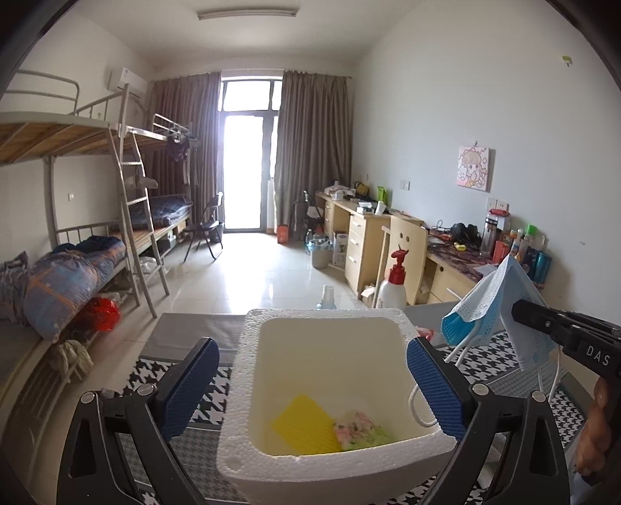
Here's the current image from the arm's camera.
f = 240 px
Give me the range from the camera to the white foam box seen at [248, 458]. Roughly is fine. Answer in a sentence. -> The distance from the camera to the white foam box seen at [248, 458] comes out to 10 centimeters.
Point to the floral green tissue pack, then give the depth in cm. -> [359, 429], 22 centimeters
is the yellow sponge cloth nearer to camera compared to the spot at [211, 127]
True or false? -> True
